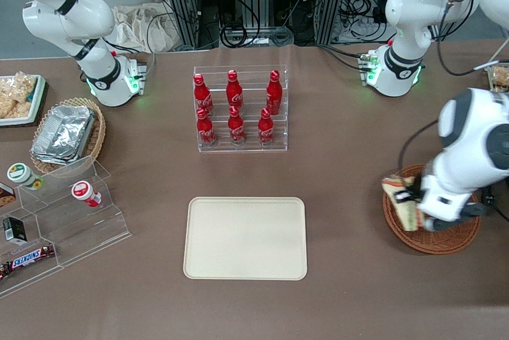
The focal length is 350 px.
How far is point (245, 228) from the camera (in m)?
1.09
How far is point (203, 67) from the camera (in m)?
1.34
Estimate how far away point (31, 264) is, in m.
1.06
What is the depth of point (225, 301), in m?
1.01
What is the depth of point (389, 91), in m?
1.23
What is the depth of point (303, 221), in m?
1.09
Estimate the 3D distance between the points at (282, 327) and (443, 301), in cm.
46.2
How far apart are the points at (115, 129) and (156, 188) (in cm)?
29.1
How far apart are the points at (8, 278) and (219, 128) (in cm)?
81.5
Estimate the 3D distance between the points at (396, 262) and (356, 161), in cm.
34.5
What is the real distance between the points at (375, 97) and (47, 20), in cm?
106.1
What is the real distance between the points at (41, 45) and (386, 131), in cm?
245.5
